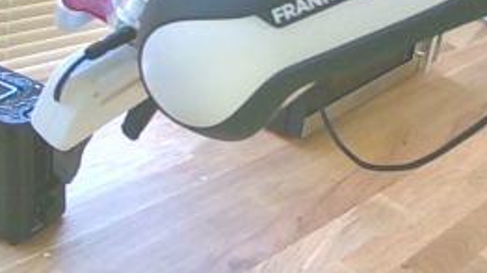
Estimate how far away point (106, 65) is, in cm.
53.9
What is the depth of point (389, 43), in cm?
37.0
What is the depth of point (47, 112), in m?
0.543
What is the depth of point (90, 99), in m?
0.534
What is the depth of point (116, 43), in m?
0.537
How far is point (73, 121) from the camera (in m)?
0.541
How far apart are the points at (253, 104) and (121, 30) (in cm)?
17.6
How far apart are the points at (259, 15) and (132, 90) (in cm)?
23.6
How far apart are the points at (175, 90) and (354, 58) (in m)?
0.107
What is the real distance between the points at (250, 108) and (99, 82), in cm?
16.3
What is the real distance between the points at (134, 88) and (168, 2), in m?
0.189
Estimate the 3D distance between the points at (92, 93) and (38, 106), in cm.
4.8
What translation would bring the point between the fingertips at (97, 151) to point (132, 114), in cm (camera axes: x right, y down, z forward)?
3.0, -3.4, 1.5
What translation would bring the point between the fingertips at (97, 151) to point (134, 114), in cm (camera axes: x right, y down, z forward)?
3.2, -3.4, 1.4
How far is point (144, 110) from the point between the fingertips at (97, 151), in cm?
5.7
